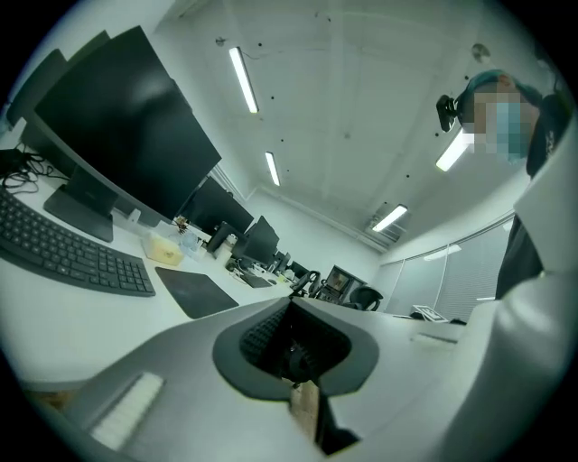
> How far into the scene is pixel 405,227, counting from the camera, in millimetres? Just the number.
3154
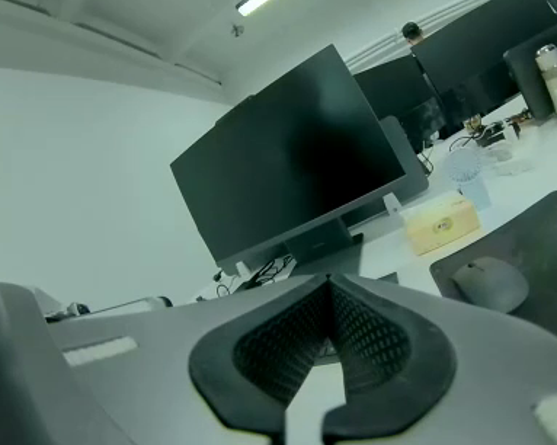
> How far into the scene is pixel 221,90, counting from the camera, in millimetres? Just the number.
3690
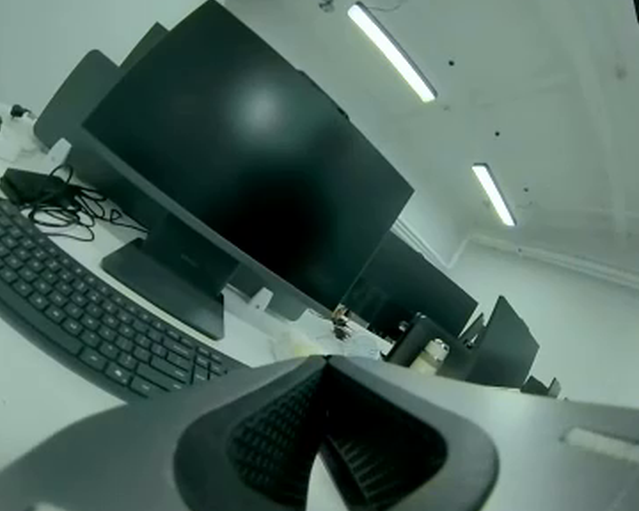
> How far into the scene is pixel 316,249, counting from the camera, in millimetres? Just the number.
477
